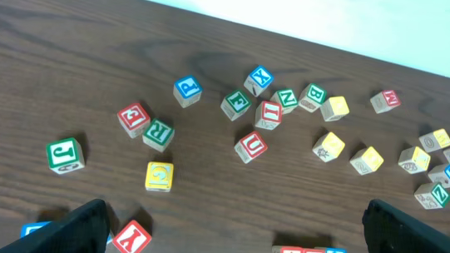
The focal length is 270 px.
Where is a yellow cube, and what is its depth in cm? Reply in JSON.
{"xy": [159, 179], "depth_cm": 32.0}
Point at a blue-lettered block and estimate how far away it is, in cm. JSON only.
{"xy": [259, 81], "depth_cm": 41.0}
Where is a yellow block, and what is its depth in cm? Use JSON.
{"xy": [333, 143], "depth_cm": 40.1}
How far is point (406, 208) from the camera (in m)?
0.428
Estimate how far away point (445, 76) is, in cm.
57.6
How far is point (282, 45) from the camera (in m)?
0.489
